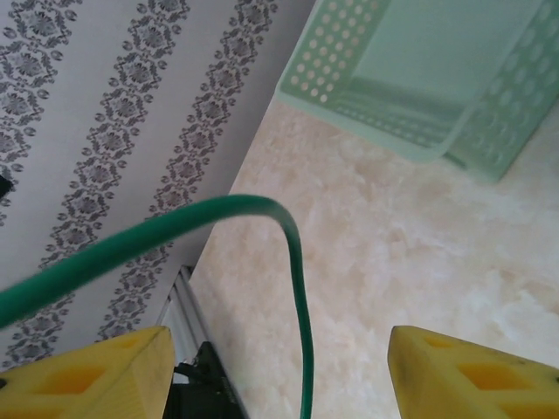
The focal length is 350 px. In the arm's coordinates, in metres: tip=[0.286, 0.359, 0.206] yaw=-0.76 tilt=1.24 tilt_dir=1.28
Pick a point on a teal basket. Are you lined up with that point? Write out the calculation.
Teal basket: pixel (431, 78)
Going straight down, the gripper lands at: (550, 381)
Gap right in the picture ≈ 0.002 m
Gap up in the picture ≈ 0.257 m
Picture right, in the arm's axes = (cos(yaw), sin(yaw)) = (cos(-0.76), sin(-0.76)) = (0.725, -0.689)
Picture up, in the arm's axes = (-sin(yaw), cos(yaw)) = (0.689, 0.725)
Move = gap right * picture right + gap up * picture up = 0.002 * (0.725, -0.689) + 0.257 * (0.689, 0.725) = (0.179, 0.185) m
New position = tip + move = (0.286, 0.359) + (0.179, 0.185) = (0.465, 0.544) m
Distance to move = sqrt(0.179^2 + 0.185^2) = 0.257 m
Lined up (within 0.02 m)? 0.257 >= 0.02, so no
